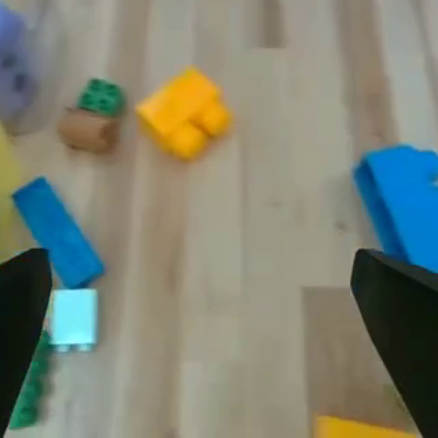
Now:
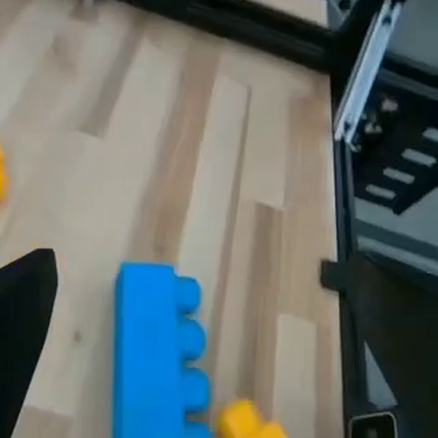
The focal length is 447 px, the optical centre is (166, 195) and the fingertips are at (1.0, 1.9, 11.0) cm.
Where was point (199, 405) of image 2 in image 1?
out of view
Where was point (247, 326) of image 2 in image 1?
out of view
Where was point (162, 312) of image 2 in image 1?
[416, 186]
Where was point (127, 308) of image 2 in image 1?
[385, 190]
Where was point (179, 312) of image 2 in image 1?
[430, 182]
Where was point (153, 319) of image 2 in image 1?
[411, 193]
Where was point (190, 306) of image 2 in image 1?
[435, 174]
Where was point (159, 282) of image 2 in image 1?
[404, 161]
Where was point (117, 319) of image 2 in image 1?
[376, 202]
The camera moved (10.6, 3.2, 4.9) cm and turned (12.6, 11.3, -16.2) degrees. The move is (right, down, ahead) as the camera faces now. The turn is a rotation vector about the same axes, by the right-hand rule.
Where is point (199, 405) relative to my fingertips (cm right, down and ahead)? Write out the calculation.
Same point in image 1: out of view, so can't triangulate
Depth by eye ≈ 27.7 cm
Right of the camera ≈ 2.1 cm
Down from the camera ≈ 13.2 cm
Offset = (right, down, depth) − fingertips = (2.1, 13.2, 27.7) − (1.0, 1.9, 11.0) = (1.1, 11.3, 16.7) cm
Between the fingers? no
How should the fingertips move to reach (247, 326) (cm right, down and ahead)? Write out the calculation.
Same point in image 1: out of view, so can't triangulate
Depth by eye ≈ 33.9 cm
Right of the camera = (x − centre x) × depth ÷ focal length = (247 − 166) × 33.9 ÷ 447 = 6.1 cm
Down from the camera = (y − centre y) × depth ÷ focal length = (326 − 195) × 33.9 ÷ 447 = 9.9 cm
Offset = (right, down, depth) − fingertips = (6.1, 9.9, 33.9) − (1.0, 1.9, 11.0) = (5.1, 8.0, 22.9) cm
Between the fingers? no
